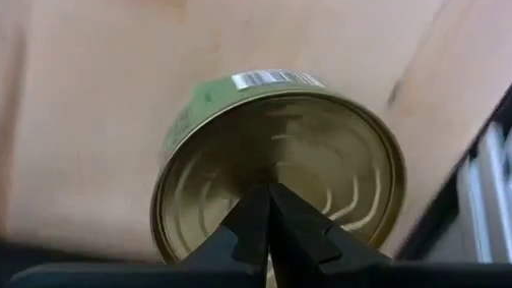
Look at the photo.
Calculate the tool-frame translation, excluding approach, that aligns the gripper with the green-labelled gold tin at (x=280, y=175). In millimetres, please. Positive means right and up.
(+4, +6)
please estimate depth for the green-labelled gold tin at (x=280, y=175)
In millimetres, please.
112
